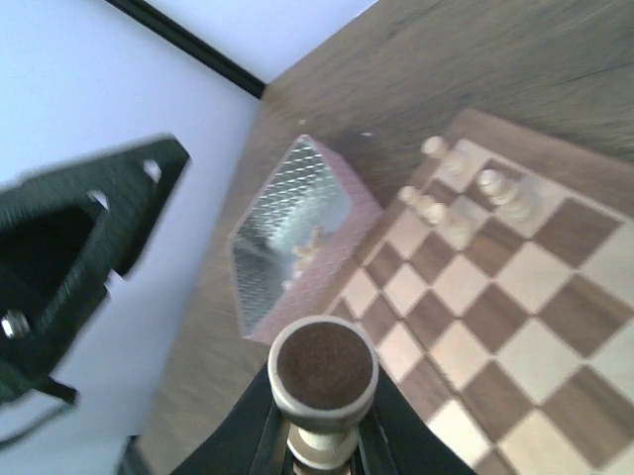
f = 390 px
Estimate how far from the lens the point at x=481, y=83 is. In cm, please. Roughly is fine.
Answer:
32 cm
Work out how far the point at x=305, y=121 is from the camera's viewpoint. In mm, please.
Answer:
576 mm
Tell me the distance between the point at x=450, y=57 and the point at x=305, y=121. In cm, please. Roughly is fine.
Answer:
26 cm
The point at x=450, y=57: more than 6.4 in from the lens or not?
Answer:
yep
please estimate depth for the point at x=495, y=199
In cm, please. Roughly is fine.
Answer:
21 cm
